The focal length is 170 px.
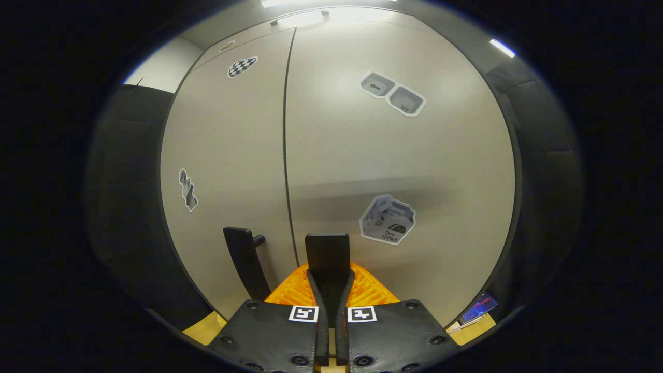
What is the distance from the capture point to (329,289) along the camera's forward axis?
103mm

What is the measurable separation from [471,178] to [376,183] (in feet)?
0.34

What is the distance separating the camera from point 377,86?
12.4 centimetres

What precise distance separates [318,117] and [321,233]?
0.11 meters

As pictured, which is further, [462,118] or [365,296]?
[462,118]

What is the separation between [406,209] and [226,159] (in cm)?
18.3

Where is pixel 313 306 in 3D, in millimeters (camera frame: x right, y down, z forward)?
(-10, 69, 67)

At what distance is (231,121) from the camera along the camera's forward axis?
0.14 meters

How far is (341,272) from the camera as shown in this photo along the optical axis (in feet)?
0.34

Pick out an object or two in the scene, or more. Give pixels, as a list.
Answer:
- small box (479, 308)

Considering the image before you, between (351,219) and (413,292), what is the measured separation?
0.438 feet

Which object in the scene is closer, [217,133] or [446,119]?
[446,119]

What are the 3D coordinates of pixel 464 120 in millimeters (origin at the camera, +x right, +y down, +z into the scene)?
(140, -83, 118)

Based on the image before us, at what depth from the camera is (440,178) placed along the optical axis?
12.9cm

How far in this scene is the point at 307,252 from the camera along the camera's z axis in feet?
0.34

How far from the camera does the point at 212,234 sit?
0.16 metres

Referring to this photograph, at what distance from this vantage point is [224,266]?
16.0 cm
